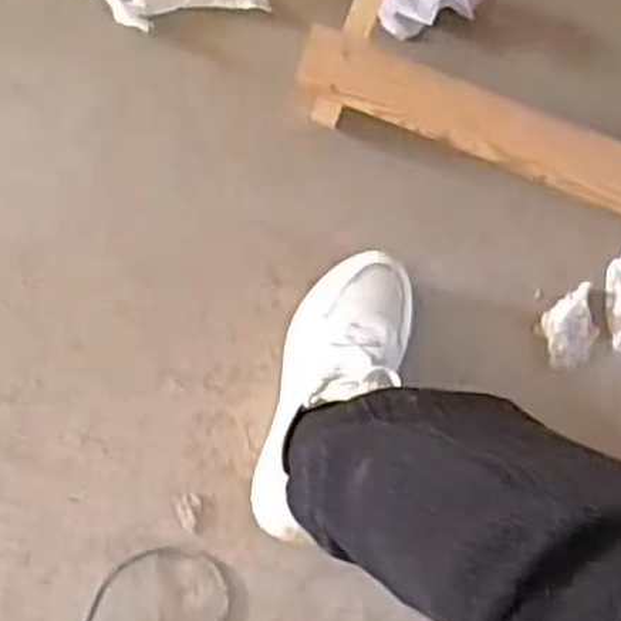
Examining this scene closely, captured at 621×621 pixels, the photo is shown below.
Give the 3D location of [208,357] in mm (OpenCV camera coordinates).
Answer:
(-91, 41, 811)

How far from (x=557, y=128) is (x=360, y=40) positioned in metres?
0.19

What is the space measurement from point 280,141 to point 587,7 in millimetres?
328

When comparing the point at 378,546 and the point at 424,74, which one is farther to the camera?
the point at 424,74

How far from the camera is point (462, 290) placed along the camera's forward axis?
2.778ft

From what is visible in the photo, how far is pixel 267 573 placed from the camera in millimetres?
781

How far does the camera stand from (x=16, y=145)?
84.4 centimetres

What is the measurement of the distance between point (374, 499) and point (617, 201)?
0.41 metres

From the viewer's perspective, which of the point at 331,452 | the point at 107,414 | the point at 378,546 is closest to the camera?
the point at 378,546

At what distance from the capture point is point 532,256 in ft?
2.90

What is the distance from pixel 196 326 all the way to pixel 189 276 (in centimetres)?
4.7

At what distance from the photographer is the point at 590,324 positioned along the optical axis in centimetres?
84.9

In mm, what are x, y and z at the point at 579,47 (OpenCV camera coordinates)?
(265, -260, 919)

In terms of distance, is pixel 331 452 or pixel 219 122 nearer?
pixel 331 452

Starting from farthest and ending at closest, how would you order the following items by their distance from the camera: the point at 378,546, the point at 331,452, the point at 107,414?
the point at 107,414
the point at 331,452
the point at 378,546

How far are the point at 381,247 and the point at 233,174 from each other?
153 mm

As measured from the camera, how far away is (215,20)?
866 mm

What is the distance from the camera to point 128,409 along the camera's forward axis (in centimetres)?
79.4

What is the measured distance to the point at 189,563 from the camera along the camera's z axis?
0.77m

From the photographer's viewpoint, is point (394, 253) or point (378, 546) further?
point (394, 253)

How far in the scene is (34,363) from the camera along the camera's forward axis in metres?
0.79

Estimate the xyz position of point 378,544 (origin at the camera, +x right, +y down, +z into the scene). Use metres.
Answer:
(0.039, 0.136, 0.547)

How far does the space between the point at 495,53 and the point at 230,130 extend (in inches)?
11.16
